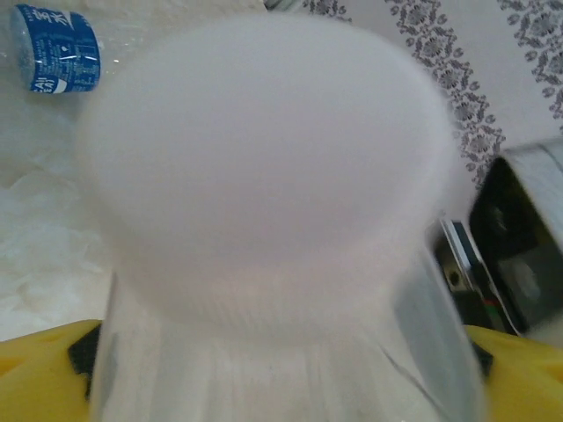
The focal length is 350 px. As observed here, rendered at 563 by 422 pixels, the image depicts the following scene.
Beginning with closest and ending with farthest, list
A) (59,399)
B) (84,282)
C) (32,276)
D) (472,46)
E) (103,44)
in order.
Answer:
(59,399), (32,276), (84,282), (103,44), (472,46)

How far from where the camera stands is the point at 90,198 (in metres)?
0.294

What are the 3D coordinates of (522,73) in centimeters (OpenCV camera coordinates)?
(36.8, -21.0, 51.0)

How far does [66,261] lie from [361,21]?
610mm

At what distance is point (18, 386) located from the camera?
0.205 feet

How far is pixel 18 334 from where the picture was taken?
0.751 feet

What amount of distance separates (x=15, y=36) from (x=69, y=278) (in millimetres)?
182

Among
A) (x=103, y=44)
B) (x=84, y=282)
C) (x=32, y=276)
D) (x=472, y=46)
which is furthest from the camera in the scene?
(x=472, y=46)

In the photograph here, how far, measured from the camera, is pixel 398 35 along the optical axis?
1.938 ft

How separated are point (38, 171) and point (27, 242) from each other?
0.058 meters

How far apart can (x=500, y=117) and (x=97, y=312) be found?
610 millimetres

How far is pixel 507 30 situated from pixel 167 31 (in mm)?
486

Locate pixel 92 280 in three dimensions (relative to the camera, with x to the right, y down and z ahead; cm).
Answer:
(-14.6, 5.3, 27.4)

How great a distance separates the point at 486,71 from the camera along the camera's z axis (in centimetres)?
53.4

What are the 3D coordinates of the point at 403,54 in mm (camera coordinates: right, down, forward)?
(221, -277, 594)

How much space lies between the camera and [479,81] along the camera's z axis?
0.543m

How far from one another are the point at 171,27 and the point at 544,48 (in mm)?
520

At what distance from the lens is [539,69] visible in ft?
1.634

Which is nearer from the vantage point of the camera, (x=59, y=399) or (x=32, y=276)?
(x=59, y=399)

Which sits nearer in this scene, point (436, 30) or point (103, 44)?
point (103, 44)

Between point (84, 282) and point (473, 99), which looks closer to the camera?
point (84, 282)

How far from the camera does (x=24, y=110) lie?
28.0 cm

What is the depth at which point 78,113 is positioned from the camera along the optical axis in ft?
1.023
